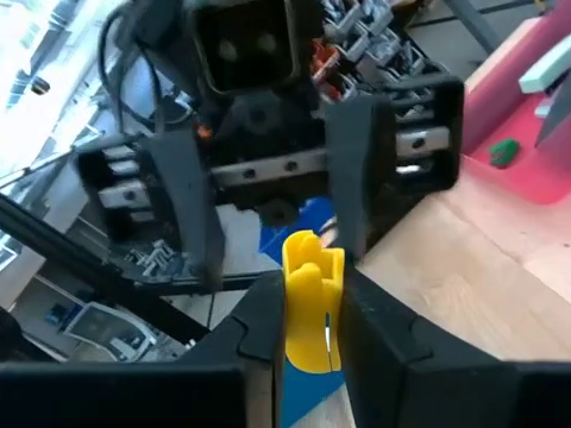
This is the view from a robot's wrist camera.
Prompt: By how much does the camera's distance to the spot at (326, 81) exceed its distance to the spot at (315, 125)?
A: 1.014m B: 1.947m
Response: B: 1.947m

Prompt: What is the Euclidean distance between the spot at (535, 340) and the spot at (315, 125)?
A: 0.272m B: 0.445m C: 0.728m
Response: A: 0.272m

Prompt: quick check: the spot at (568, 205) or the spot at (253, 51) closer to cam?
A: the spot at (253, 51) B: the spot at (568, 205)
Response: A: the spot at (253, 51)

